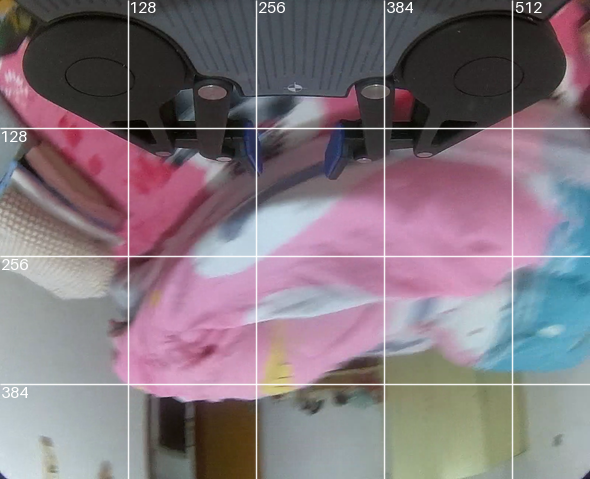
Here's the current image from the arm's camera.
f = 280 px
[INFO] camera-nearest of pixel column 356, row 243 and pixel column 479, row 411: pixel column 356, row 243
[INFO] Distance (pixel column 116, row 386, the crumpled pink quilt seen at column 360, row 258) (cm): 177.8
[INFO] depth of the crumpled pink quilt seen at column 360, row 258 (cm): 34.7
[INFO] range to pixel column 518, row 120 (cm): 31.1
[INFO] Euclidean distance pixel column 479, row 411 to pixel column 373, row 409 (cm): 85.5
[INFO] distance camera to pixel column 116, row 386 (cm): 127.1
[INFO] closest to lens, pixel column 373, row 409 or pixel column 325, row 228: pixel column 325, row 228
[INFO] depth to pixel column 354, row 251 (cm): 34.1
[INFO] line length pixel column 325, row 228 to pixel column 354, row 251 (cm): 4.7
